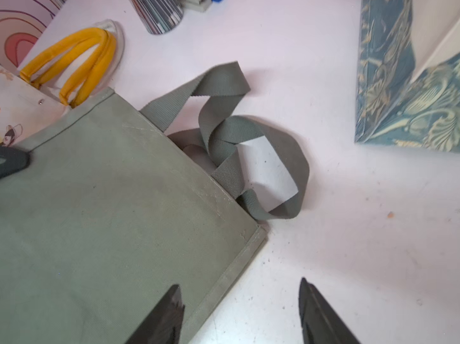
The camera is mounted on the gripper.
Check the distance from my fingertips to the canvas bag at (75, 239). Roughly is fine. Tell me briefly.
It measures 19 centimetres.
